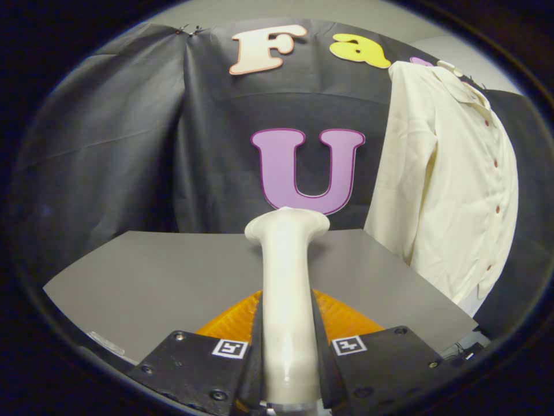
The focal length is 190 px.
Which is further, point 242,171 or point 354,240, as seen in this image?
point 242,171

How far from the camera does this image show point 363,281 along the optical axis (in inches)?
6.50

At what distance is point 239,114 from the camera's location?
1.662ft

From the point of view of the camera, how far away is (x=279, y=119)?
1.670ft

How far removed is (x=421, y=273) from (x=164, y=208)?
0.59 meters

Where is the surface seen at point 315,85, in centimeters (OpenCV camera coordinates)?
(11.2, -44.5, 46.5)

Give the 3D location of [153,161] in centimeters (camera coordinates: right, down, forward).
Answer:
(-32.0, -13.9, 39.8)

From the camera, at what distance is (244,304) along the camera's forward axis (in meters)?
0.11

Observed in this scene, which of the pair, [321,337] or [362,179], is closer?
[321,337]

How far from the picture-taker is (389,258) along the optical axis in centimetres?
20.2

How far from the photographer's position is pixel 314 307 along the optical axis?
0.11 metres

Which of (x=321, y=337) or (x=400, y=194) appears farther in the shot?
(x=400, y=194)

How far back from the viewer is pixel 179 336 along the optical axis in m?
0.06

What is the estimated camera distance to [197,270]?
19.4 centimetres

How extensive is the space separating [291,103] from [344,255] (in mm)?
510

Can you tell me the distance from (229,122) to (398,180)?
0.50 m

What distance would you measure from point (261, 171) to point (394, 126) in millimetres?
421
